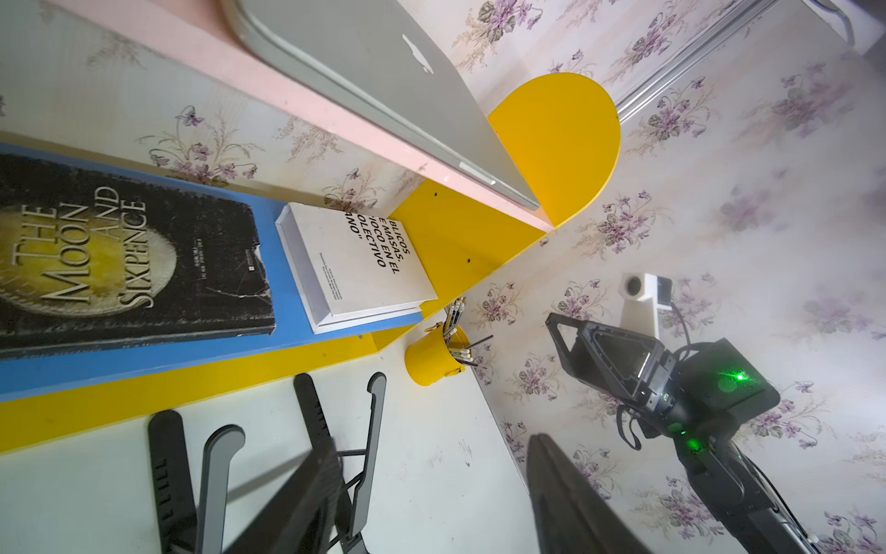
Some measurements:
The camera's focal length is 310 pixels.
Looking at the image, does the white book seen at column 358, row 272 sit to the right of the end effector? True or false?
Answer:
false
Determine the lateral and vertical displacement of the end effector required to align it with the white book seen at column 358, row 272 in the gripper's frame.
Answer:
left: 10.8 centimetres; down: 10.1 centimetres
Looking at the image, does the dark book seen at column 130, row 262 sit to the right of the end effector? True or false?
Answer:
false
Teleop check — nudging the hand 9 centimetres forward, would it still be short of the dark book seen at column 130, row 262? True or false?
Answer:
true
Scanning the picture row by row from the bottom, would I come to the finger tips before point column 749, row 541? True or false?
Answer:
false
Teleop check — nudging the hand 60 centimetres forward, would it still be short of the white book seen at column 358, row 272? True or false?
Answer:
false
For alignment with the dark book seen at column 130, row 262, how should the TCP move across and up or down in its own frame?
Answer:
left: 25.9 centimetres; down: 2.2 centimetres
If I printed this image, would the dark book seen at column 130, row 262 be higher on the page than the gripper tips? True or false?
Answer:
true
